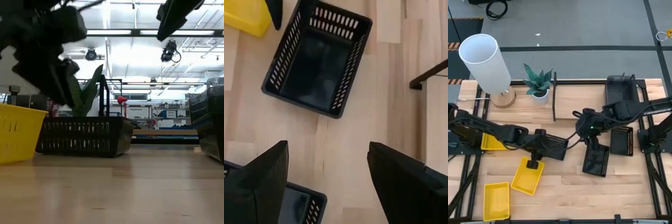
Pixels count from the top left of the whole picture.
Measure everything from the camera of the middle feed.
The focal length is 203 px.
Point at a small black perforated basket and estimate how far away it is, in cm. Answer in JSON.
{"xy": [316, 58], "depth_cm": 33.2}
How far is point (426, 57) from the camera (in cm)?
34.1
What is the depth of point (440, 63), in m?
0.26
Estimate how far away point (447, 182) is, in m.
0.06
